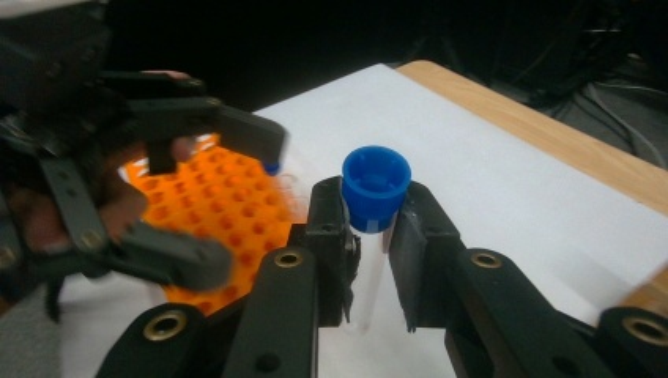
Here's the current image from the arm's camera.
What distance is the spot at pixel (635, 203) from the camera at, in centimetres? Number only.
32.8
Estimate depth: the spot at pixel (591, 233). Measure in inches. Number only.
12.1
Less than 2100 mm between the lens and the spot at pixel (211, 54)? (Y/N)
Y
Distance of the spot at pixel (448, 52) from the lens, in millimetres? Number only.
1477
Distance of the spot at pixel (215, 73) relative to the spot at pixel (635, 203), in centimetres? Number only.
100.5
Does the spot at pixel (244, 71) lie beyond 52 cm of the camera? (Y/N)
Y
